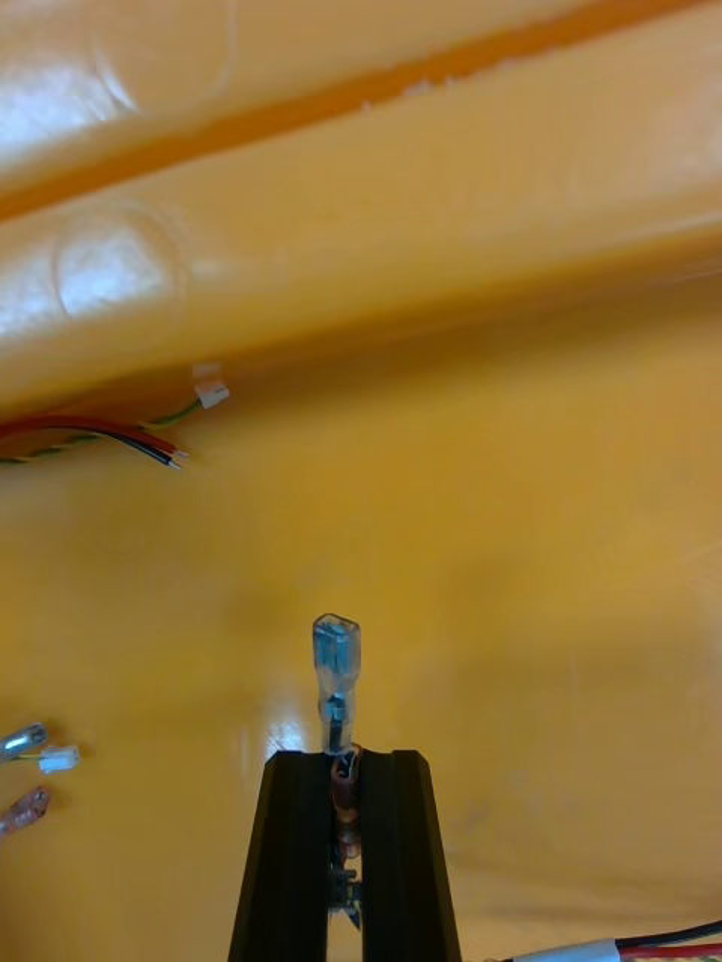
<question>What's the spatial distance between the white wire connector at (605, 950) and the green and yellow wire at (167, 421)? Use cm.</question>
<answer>approx 16.1 cm</answer>
